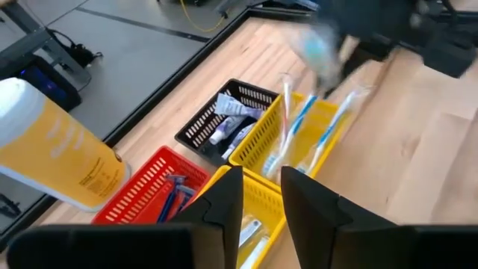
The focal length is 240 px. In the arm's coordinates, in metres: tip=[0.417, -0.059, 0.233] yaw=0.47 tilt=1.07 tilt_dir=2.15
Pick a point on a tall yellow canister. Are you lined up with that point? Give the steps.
Tall yellow canister: at (55, 157)
Where the gripper would land if lowered straight down: below the picture
Offset right in the picture ≈ -0.285 m
Offset up in the picture ≈ 0.129 m
Picture right, in the arm's axes = (cos(yaw), sin(yaw)) = (cos(0.47), sin(0.47)) = (0.892, 0.453)
Picture up, in the arm's axes = (-sin(yaw), cos(yaw)) = (-0.453, 0.892)
Move = offset right · picture right + offset up · picture up = -0.285 · (0.892, 0.453) + 0.129 · (-0.453, 0.892) = (-0.313, -0.014) m
New position = tip + move = (0.417, -0.059) + (-0.313, -0.014) = (0.104, -0.073) m
Length of the move = √((-0.313)² + (-0.014)²) = 0.313 m
Lined up (within 0.02 m)? 0.313 ≥ 0.02, so no
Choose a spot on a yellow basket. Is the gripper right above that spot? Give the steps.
Yellow basket: at (263, 199)
Where the gripper would land if lowered straight down: below the picture
Offset right in the picture ≈ -0.022 m
Offset up in the picture ≈ 0.090 m
Picture right, in the arm's axes = (cos(yaw), sin(yaw)) = (cos(0.47), sin(0.47)) = (0.892, 0.453)
Picture up, in the arm's axes = (-sin(yaw), cos(yaw)) = (-0.453, 0.892)
Move = offset right · picture right + offset up · picture up = -0.022 · (0.892, 0.453) + 0.090 · (-0.453, 0.892) = (-0.060, 0.070) m
New position = tip + move = (0.417, -0.059) + (-0.060, 0.070) = (0.357, 0.011) m
Length of the move = √((-0.060)² + 0.070²) = 0.092 m
Lined up (within 0.02 m)? 0.092 ≥ 0.02, so no
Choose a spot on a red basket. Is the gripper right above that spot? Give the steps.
Red basket: at (135, 205)
Where the gripper would land if lowered straight down: below the picture
Offset right in the picture ≈ -0.227 m
Offset up in the picture ≈ 0.107 m
Picture right, in the arm's axes = (cos(yaw), sin(yaw)) = (cos(0.47), sin(0.47)) = (0.892, 0.453)
Picture up, in the arm's axes = (-sin(yaw), cos(yaw)) = (-0.453, 0.892)
Move = offset right · picture right + offset up · picture up = -0.227 · (0.892, 0.453) + 0.107 · (-0.453, 0.892) = (-0.251, -0.007) m
New position = tip + move = (0.417, -0.059) + (-0.251, -0.007) = (0.166, -0.066) m
Length of the move = √((-0.251)² + (-0.007)²) = 0.251 m
Lined up (within 0.02 m)? 0.251 ≥ 0.02, so no
